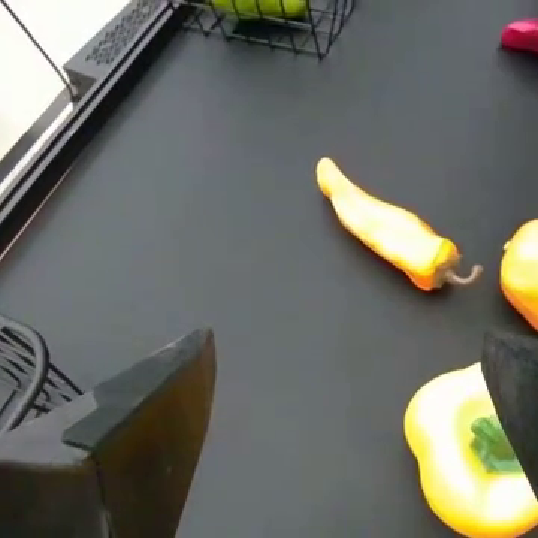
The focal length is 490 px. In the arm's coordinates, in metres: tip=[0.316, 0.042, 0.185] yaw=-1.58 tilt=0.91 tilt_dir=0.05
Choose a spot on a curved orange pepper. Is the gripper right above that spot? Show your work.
Curved orange pepper: pixel (389, 244)
Spot straight below the gripper: (348, 486)
Error right in the image ≈ 0.033 m
Error up in the image ≈ 0.139 m
Image right, in the arm's axes = (cos(yaw), sin(yaw)) = (cos(-1.58), sin(-1.58)) = (-0.009, -1.000)
Image up, in the arm's axes = (-sin(yaw), cos(yaw)) = (1.000, -0.009)
Move = error right × image right + error up × image up = 0.033 × (-0.009, -1.000) + 0.139 × (1.000, -0.009) = (0.139, -0.034) m
Target = tip + move = (0.316, 0.042) + (0.139, -0.034) = (0.455, 0.008) m
Length of the move = √(0.139² + (-0.034)²) = 0.143 m
Lined up (within 0.02 m)? 0.143 ≥ 0.02, so no
